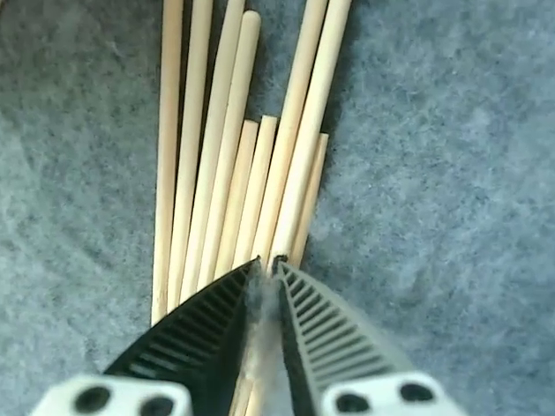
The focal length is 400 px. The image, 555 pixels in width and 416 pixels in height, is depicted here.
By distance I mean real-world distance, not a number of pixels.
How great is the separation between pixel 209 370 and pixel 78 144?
0.09m

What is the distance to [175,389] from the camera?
0.07 m

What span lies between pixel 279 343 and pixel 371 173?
0.06 meters

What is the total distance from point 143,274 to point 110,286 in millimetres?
14

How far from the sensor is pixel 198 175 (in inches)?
5.15

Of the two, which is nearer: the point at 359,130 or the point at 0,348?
the point at 359,130

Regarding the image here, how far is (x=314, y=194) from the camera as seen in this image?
0.13 metres

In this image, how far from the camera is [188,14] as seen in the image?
11.9 centimetres

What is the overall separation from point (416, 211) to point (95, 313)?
0.12m

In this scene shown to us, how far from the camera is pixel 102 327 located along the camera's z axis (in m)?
0.15

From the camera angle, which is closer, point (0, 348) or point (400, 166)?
point (400, 166)

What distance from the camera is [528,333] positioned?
0.13 metres

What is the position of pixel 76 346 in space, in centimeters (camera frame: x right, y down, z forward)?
(-7.9, 5.4, 15.6)

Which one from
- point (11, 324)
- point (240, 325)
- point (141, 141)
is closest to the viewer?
point (240, 325)

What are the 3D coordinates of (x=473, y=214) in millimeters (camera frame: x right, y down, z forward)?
(60, 2, 123)

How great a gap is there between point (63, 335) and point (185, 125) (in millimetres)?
98

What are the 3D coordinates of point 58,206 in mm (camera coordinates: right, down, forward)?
(-78, 0, 142)

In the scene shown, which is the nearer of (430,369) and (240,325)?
(240,325)

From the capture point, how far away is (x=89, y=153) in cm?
13.5

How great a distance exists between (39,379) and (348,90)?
165 mm

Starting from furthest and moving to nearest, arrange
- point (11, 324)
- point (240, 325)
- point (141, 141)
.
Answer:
1. point (11, 324)
2. point (141, 141)
3. point (240, 325)

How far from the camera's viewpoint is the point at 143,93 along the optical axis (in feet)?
0.42

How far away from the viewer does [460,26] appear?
0.11 m
